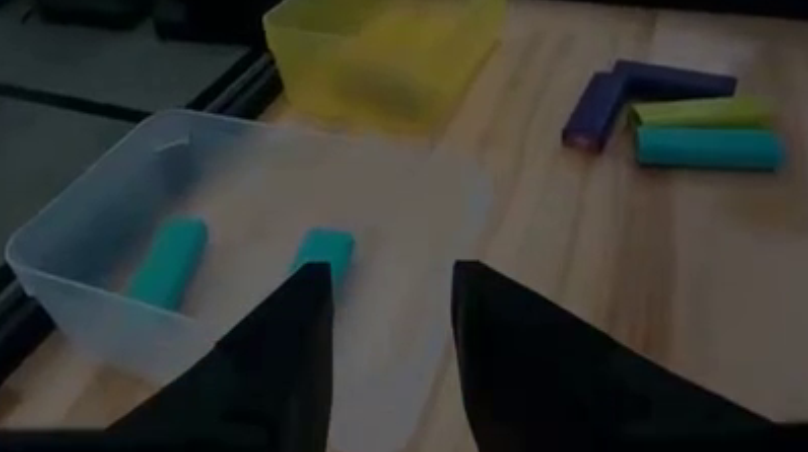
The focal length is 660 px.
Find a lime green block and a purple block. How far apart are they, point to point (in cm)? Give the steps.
Lime green block: pixel (725, 110), depth ≈ 39.6 cm
Purple block: pixel (658, 82), depth ≈ 43.5 cm
Gap across the image ≈ 3.1 cm
Depth gap = 43.5 − 39.6 = 3.9 cm
Total distance = √(gap across the image² + depth gap²) = √(3.1² + 3.9²) = 5.0 cm
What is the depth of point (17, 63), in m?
2.576
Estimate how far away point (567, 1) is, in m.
0.580
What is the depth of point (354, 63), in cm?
42.4
